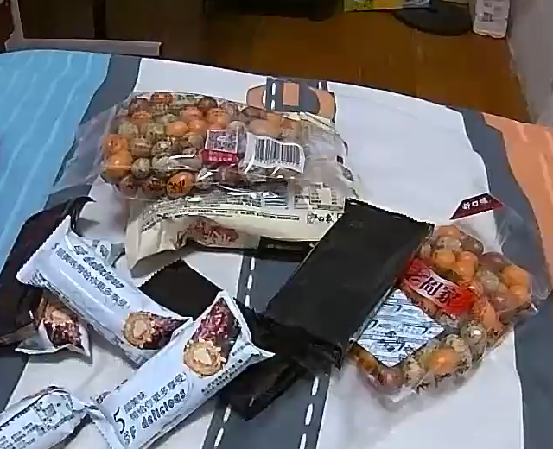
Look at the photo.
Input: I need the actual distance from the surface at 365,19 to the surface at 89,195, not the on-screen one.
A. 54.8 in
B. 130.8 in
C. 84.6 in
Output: A. 54.8 in
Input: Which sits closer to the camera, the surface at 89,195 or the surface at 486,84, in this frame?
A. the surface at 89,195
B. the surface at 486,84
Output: A. the surface at 89,195
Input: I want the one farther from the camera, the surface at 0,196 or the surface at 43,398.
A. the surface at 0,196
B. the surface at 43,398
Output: A. the surface at 0,196
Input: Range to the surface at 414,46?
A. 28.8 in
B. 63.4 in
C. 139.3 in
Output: B. 63.4 in
